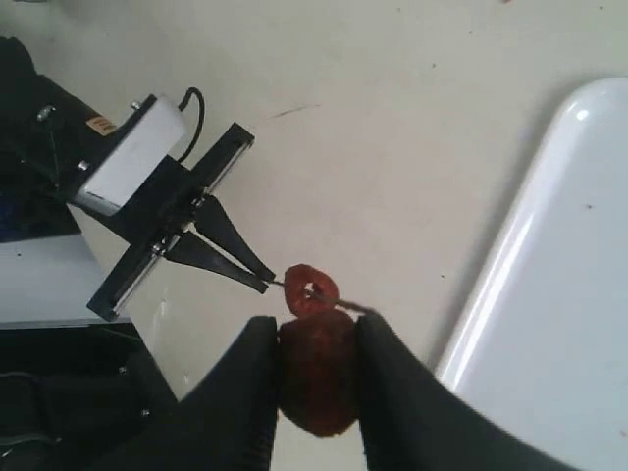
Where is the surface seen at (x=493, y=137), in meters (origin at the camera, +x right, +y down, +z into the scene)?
(0.128, -0.056, 0.345)

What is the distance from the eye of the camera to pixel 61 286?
4.019 feet

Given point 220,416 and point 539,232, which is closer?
point 220,416

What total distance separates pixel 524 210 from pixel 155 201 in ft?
0.792

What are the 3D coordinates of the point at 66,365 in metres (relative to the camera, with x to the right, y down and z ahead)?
(-0.692, 0.419, 1.374)

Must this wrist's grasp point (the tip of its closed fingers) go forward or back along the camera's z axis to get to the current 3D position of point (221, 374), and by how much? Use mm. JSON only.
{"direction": "back", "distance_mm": 32}

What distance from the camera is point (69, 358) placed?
4.482 feet

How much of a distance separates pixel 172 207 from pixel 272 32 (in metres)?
0.302

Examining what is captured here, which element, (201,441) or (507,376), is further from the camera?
(507,376)

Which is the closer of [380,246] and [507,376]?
[507,376]

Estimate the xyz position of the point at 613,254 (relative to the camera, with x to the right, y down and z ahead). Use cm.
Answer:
(17.3, 2.2, 28.0)

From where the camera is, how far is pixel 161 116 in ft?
0.854

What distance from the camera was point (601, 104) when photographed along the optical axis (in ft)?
0.978

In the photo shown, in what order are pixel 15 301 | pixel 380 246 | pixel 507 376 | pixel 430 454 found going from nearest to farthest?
pixel 430 454, pixel 507 376, pixel 380 246, pixel 15 301

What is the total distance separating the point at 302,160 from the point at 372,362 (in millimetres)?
386

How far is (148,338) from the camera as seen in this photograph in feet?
1.966

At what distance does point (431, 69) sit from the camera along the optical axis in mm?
391

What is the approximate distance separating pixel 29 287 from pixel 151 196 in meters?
1.051

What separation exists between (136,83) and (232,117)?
0.889 feet

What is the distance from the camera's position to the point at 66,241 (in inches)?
47.52

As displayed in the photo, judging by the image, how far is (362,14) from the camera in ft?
1.490

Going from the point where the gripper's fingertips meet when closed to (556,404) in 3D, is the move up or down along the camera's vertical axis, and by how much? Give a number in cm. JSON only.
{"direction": "down", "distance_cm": 7.7}

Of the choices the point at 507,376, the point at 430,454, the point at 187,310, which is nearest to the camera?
the point at 430,454

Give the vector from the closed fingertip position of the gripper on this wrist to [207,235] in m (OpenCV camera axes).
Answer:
(-0.072, -0.021, 0.206)

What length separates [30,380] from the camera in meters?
0.491

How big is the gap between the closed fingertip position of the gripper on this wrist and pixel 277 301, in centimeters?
34.4

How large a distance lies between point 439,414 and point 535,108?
0.996 ft
